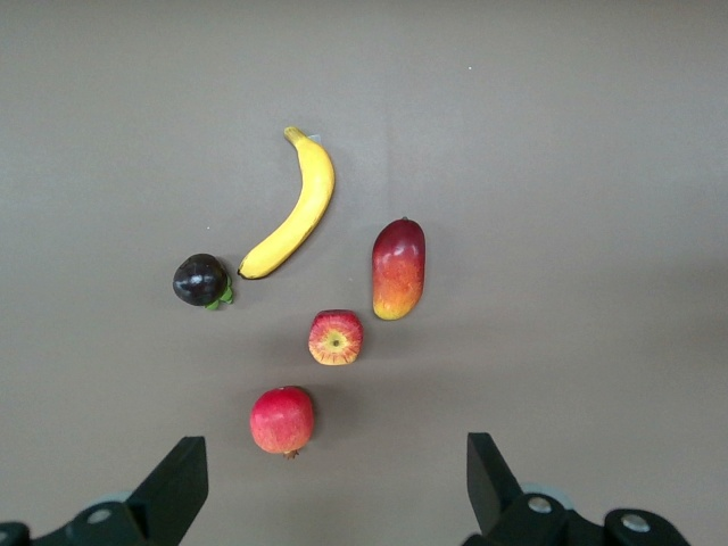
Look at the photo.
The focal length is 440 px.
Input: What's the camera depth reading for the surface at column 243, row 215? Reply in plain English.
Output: As far as I can tell, the surface at column 243, row 215 is 55 centimeters from the camera.
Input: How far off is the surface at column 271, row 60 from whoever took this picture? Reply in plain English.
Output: From the lens, the surface at column 271, row 60 is about 53 centimeters away.
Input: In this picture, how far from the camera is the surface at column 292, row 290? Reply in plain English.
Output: The surface at column 292, row 290 has a depth from the camera of 56 centimeters.
